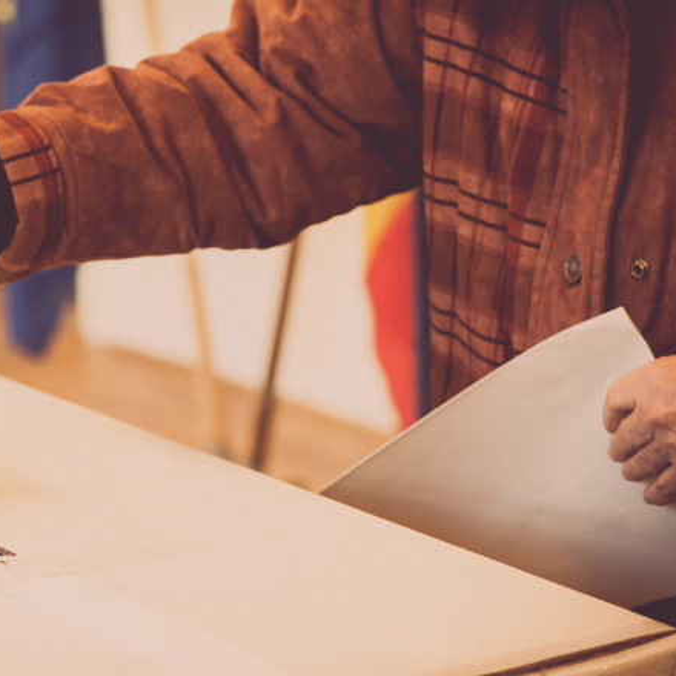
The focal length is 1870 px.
Say the depth of the jacket cuff at pixel (23, 194). Roughly is fine. Reply in plain English. -> The jacket cuff at pixel (23, 194) lies at roughly 1.4 meters from the camera.
